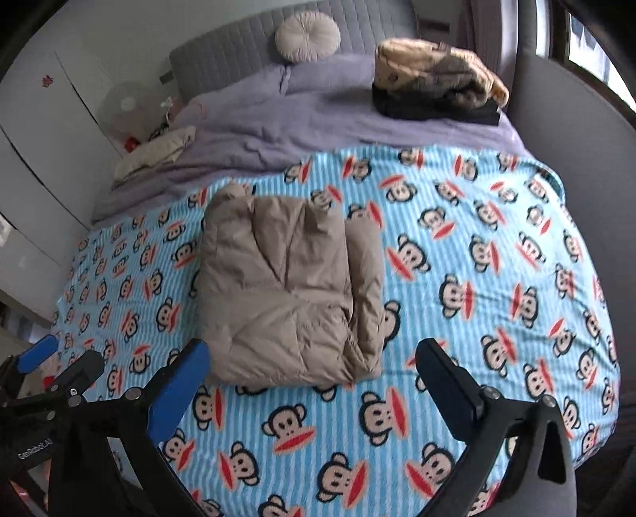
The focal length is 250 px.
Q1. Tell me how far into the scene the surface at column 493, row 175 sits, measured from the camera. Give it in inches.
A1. 14.7 inches

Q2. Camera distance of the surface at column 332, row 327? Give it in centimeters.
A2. 27.7 centimeters

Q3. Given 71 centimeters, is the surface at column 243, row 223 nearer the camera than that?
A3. yes

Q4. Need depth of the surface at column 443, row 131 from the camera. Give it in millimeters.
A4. 451 millimeters

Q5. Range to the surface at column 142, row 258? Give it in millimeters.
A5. 463 millimeters

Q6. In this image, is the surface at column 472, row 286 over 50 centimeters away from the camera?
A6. no

